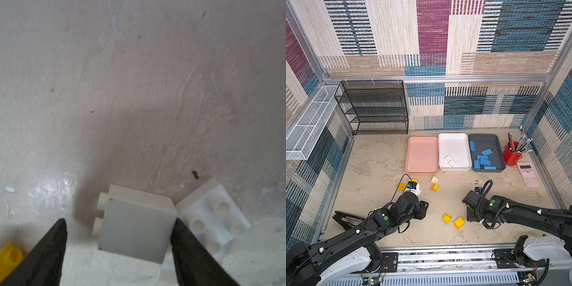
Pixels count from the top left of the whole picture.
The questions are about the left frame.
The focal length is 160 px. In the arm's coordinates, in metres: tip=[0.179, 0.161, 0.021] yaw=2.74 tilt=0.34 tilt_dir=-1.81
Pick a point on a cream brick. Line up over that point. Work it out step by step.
Cream brick: pixel (134, 229)
Spot straight below the gripper: (117, 232)
Error right in the picture ~ 0.009 m
Error up in the picture ~ 0.005 m
Picture right, in the arm's axes = (cos(yaw), sin(yaw)) = (cos(2.74), sin(2.74)) = (-0.920, 0.391)
Picture up, in the arm's axes = (-sin(yaw), cos(yaw)) = (-0.391, -0.920)
Move = error right * picture right + error up * picture up = 0.009 * (-0.920, 0.391) + 0.005 * (-0.391, -0.920) = (-0.010, -0.001) m
New position = tip + move = (0.179, 0.161) + (-0.010, -0.001) = (0.169, 0.160) m
Distance to move = sqrt((-0.010)**2 + (-0.001)**2) = 0.010 m
Lined up before moving (within 0.02 m)? 0.010 < 0.02, so yes
